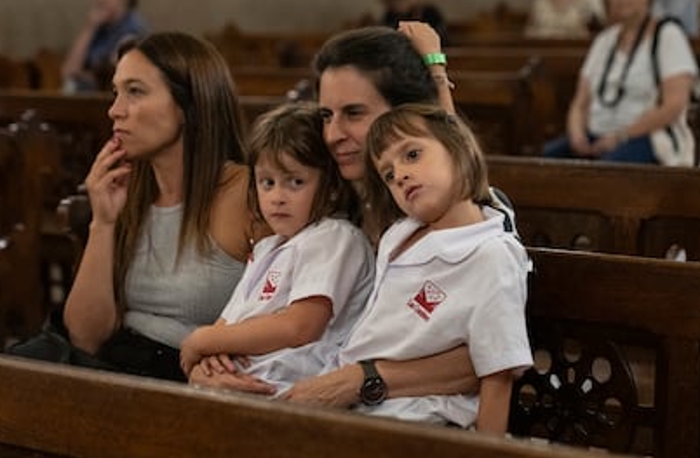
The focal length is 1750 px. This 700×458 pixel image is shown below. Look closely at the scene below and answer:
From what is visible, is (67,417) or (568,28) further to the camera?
(568,28)

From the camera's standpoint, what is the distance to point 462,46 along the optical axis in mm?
11123

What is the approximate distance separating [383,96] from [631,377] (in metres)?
0.69

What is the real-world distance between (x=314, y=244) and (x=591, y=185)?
1.40 meters

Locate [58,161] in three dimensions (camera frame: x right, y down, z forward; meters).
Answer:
(-0.97, -0.23, 5.85)

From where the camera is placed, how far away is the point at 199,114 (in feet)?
12.2

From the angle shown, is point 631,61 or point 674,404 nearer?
point 674,404

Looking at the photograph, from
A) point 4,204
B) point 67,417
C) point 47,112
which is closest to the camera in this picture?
point 67,417

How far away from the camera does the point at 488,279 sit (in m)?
2.95

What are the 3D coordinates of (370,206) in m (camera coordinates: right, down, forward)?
(0.04, -0.04, 3.18)

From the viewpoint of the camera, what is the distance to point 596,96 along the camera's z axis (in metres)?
7.14

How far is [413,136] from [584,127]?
4351 mm

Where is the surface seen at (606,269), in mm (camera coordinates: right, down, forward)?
(470, 73, 3204)

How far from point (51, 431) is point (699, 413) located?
1215 millimetres

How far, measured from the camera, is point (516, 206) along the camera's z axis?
4569 millimetres

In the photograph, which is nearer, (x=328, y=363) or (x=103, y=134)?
(x=328, y=363)

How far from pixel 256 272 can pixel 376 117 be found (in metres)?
0.45

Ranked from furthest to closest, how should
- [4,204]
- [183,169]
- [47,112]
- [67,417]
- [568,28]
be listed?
[568,28], [47,112], [4,204], [183,169], [67,417]

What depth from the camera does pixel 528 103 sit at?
704cm

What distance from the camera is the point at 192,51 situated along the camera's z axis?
374 centimetres

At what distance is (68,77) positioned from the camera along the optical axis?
31.9 ft

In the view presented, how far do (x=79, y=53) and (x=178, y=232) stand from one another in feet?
21.2

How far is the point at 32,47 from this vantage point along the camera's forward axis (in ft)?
39.5
